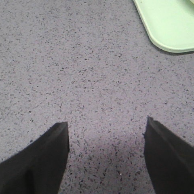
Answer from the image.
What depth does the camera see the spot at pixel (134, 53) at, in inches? Its depth is about 10.2 inches.
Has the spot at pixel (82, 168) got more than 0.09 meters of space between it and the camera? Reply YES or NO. YES.
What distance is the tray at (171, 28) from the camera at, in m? Close to 0.280 meters.
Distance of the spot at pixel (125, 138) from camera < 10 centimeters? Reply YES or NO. NO.
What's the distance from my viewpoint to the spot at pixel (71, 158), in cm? The spot at pixel (71, 158) sits about 19.4 centimeters away.
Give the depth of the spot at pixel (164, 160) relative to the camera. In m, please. Depth: 0.091 meters.
